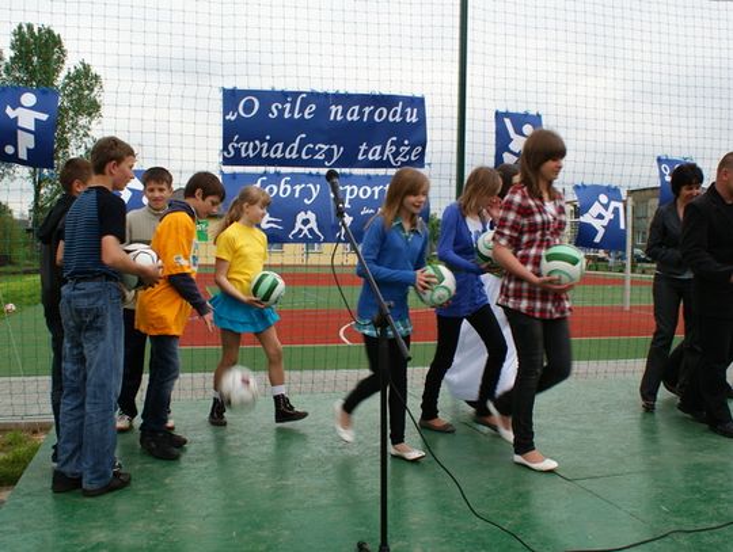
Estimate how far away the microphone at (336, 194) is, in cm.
329.3
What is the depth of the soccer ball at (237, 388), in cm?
457.0
